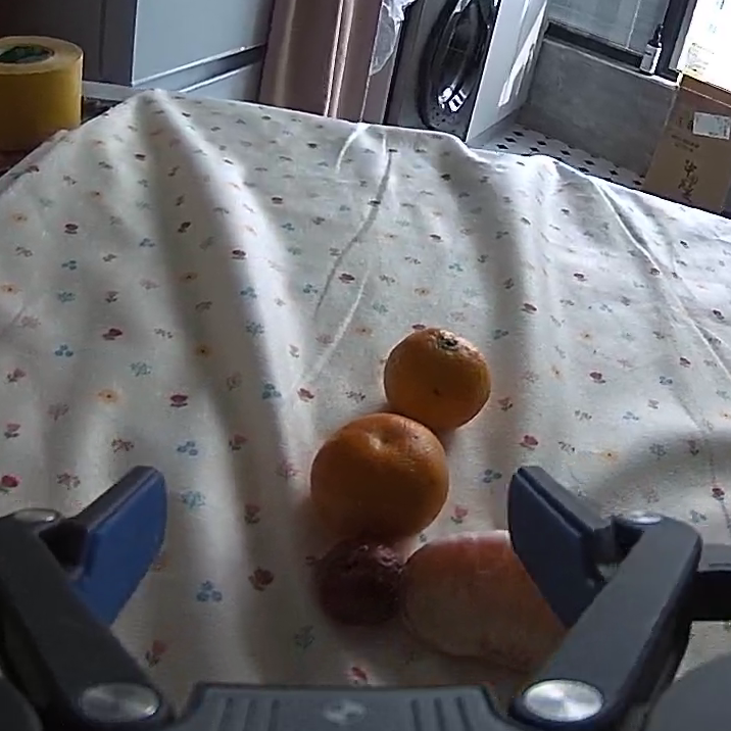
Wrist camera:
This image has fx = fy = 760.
Going by the picture, should the flowered cloth near (166, 272) be shifted left or right to make it less off-centre?
right

Does the flowered cloth near (166, 272) appear somewhere other than left of the photo's centre?
no

For the pale orange wrapped fruit near (476, 598) to be kept by the crop, which half of the frame should be trimmed off, right or left?
left

With x set to the yellow tape roll near (19, 92)'s center column, would img[:, x:] contain the pale orange wrapped fruit near (476, 598)'s center?
yes

If the dark red small fruit near (357, 579) and the yellow tape roll near (19, 92) were towed in a line straight toward the camera, would the yellow tape roll near (19, 92) be in front?
no

If a box is put right beside the dark red small fruit near (357, 579) on its right-hand side in the picture, is it horizontally closer to the yellow tape roll near (19, 92) than the dark red small fruit near (357, 579) is?
no

